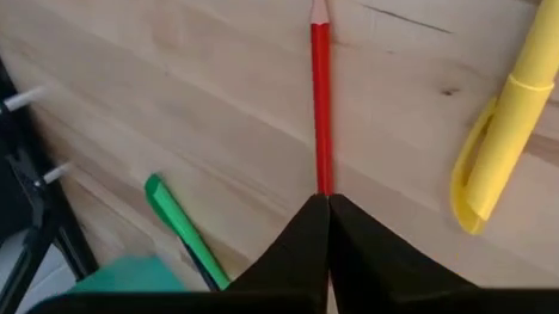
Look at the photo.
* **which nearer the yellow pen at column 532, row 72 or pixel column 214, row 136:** The yellow pen at column 532, row 72
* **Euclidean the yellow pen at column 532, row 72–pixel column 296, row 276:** 89 millimeters
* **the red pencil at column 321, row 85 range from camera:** 152 millimeters
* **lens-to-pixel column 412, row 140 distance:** 147 millimeters
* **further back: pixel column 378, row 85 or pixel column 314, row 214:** Pixel column 378, row 85
